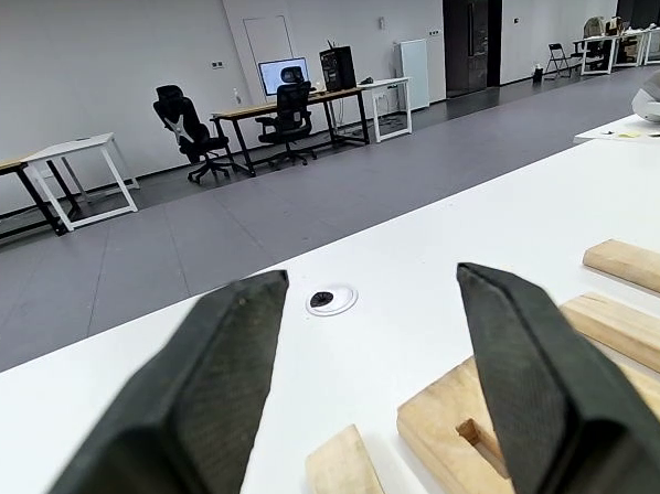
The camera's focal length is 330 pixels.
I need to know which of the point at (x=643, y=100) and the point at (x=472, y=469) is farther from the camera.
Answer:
The point at (x=643, y=100).
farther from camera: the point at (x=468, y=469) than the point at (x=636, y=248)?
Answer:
Nope.
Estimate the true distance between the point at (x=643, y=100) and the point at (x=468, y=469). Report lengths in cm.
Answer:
Roughly 92.4 centimeters.
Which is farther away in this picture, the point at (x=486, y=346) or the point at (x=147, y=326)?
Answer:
The point at (x=147, y=326).
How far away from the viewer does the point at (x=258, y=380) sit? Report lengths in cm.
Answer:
Roughly 7.7 centimeters.
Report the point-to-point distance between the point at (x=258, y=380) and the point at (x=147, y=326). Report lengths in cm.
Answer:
Roughly 37.5 centimeters.
